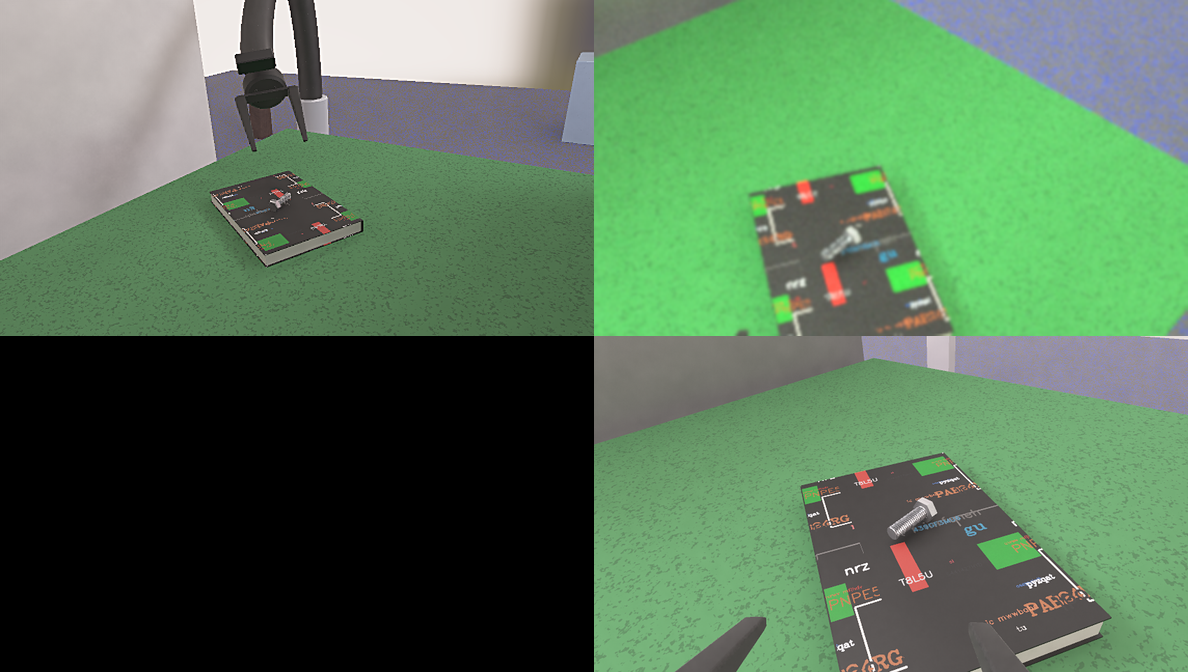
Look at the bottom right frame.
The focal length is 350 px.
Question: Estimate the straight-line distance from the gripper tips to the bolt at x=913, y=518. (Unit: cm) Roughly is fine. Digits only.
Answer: 12

